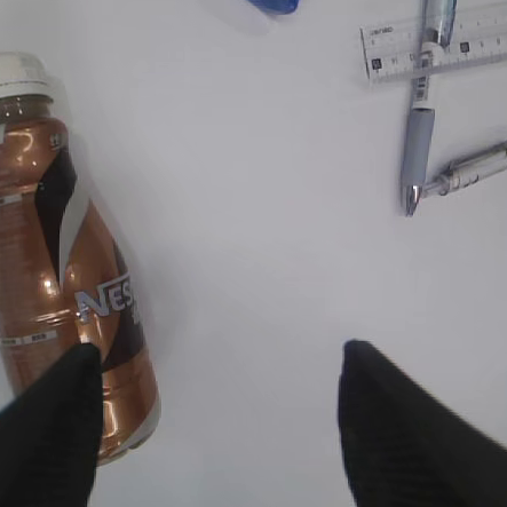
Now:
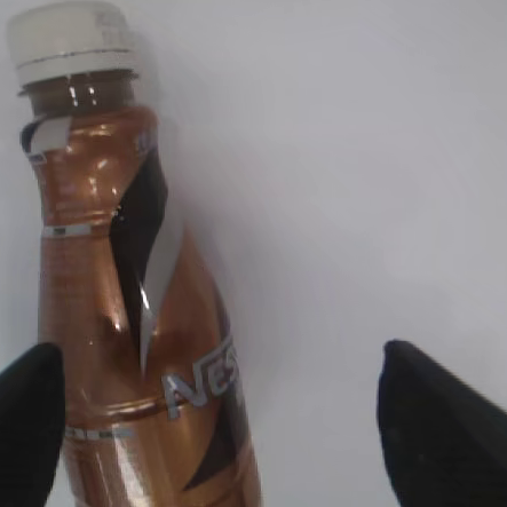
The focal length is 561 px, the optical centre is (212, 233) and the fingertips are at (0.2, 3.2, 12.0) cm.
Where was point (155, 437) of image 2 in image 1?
[72, 337]
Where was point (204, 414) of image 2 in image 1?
[107, 322]
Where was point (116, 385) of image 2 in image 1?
[42, 302]
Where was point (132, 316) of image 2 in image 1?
[52, 253]
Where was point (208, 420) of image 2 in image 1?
[111, 327]
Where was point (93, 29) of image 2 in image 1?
[19, 68]
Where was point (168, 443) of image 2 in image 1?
[82, 339]
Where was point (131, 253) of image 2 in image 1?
[50, 212]
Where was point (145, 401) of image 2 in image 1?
[64, 312]
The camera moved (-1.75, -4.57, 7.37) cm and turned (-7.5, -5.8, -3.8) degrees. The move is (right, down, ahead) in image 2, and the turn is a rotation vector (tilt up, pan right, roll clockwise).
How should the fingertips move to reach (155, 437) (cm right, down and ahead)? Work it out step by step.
Same point in image 1: (72, 337)
Lens distortion: small
With the camera's turn undone = (72, 337) rotated by (7.5, 5.8, 3.8) degrees = (129, 254)
Shift in y = 254 − 437 = -183 px
Pixels from centre = 254 − 233 = 21 px
Depth = (focal length × move down − pixels from centre × move ahead) / shift = (561 × (-4.57) − 21 × 7.37) / (-183) = (-2563.77 − 154.77) / (-183) = -2718.54 / (-183) = 14.9 cm
Right of the camera = (x − centre x) × depth / focal length = (155 − 212) × 14.9 / 561 = -1.5 cm
Down from the camera = (y − centre y) × depth / focal length = (437 − 233) × 14.9 / 561 = 5.4 cm
Offset = (right, down, depth) − fingertips = (-1.5, 5.4, 14.9) − (0.2, 3.2, 12.0) = (-1.7, 2.2, 2.9) cm
Between the fingers? no
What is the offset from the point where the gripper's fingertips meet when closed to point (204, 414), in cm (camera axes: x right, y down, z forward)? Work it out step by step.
Same point in image 1: (107, 322)
Lens distortion: small
With the camera's turn undone = (107, 322) rotated by (7.5, 5.8, 3.8) degrees = (163, 242)
Shift in y = 242 − 414 = -172 px
Pixels from centre = 242 − 233 = 9 px
Depth = (focal length × move down − pixels from centre × move ahead) / shift = (561 × (-4.57) − 9 × 7.37) / (-172) = (-2563.77 − 66.33) / (-172) = -2630.1 / (-172) = 15.3 cm
Right of the camera = (x − centre x) × depth / focal length = (204 − 212) × 15.3 / 561 = -0.2 cm
Down from the camera = (y − centre y) × depth / focal length = (414 − 233) × 15.3 / 561 = 4.9 cm
Offset = (right, down, depth) − fingertips = (-0.2, 4.9, 15.3) − (0.2, 3.2, 12.0) = (-0.4, 1.7, 3.3) cm
Between the fingers? no
